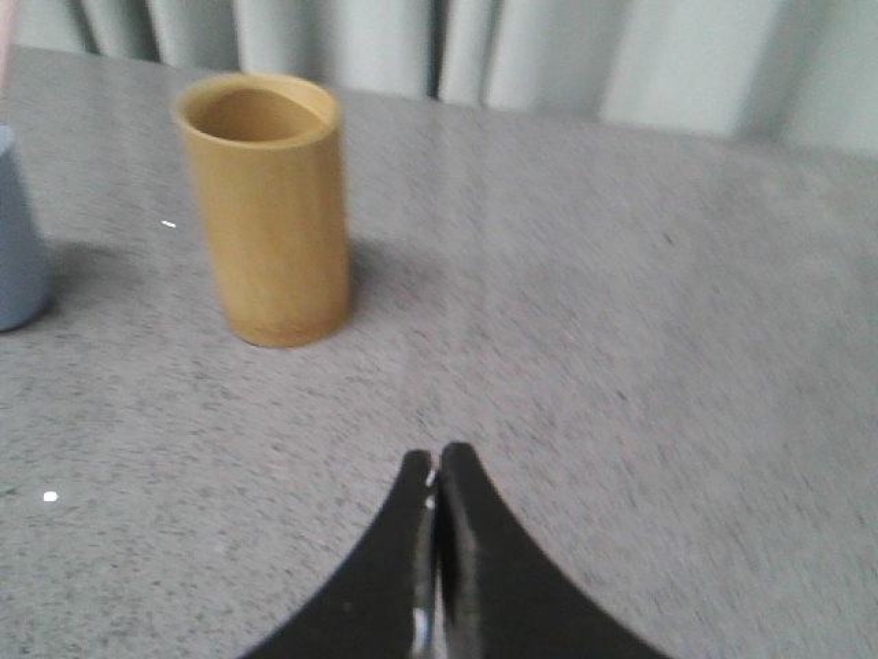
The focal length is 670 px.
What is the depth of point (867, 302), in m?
0.467
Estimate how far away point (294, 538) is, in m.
0.303
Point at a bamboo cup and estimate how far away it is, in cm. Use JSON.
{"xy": [261, 133], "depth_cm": 38.0}
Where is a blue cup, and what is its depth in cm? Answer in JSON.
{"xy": [22, 261], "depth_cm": 37.1}
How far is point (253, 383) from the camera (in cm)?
37.1
